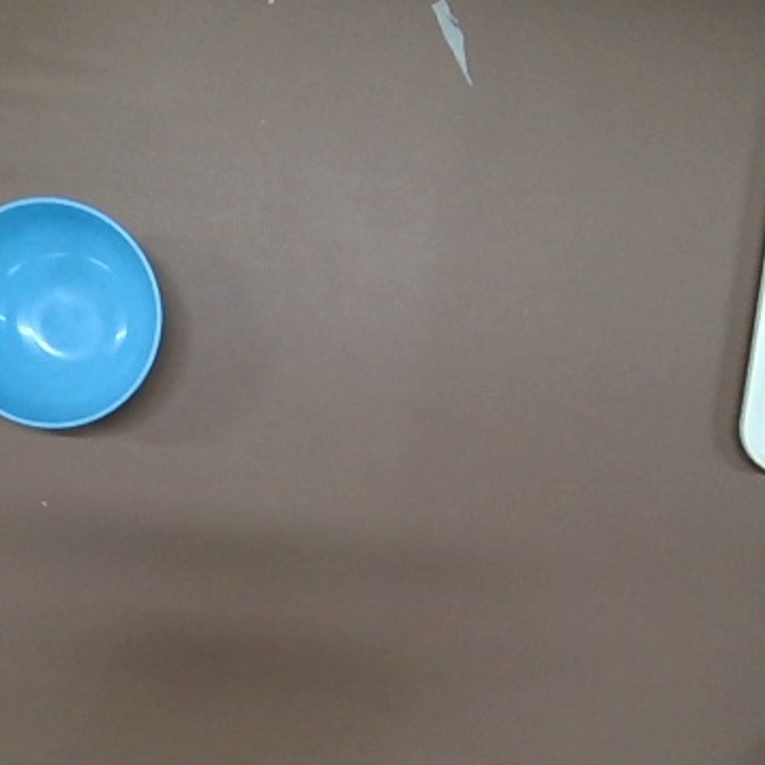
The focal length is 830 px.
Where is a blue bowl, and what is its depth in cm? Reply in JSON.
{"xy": [48, 294], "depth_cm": 52.6}
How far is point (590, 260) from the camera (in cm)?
53.8
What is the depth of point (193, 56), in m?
0.519
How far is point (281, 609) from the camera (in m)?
0.574
